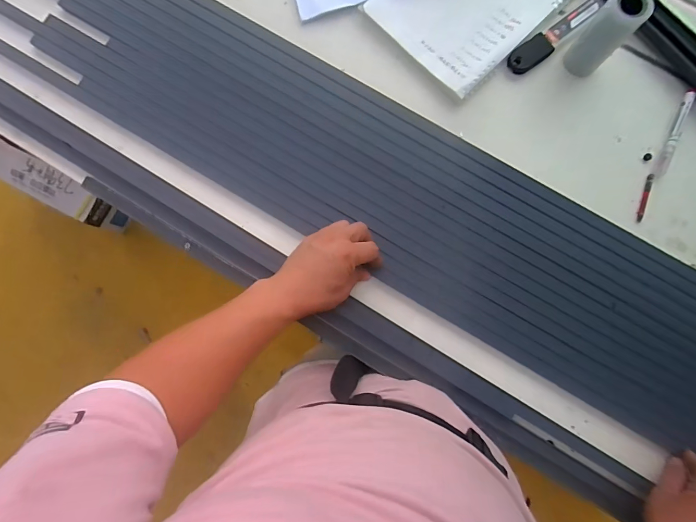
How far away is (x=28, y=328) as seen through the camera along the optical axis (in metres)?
1.46

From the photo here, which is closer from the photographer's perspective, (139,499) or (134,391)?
(139,499)

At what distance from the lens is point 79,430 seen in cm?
27.2

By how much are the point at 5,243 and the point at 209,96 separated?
1579 mm

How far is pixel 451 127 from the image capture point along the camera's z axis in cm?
52.3

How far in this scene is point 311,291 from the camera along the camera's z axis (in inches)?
16.55

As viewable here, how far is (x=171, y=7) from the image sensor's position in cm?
55.2

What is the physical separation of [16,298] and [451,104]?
1754 mm

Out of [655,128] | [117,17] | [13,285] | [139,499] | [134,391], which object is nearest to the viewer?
[139,499]

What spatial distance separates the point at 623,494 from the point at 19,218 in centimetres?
206.2

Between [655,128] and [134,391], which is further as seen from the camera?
[655,128]

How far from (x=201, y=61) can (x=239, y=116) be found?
0.09 m

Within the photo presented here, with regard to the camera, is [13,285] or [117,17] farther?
[13,285]

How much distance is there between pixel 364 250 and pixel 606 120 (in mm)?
393

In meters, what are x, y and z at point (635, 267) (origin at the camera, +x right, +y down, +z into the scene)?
(0.385, 0.009, 0.504)

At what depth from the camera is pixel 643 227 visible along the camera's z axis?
506 millimetres

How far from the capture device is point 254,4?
21.80 inches

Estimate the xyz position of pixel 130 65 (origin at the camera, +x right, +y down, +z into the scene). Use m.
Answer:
(-0.305, -0.274, 0.547)

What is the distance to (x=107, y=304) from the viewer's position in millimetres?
1435

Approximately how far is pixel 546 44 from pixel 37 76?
2.320ft

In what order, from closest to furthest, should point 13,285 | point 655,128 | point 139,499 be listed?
point 139,499 → point 655,128 → point 13,285

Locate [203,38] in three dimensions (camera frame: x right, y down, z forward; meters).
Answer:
(-0.203, -0.313, 0.547)

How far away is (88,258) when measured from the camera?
1467 millimetres
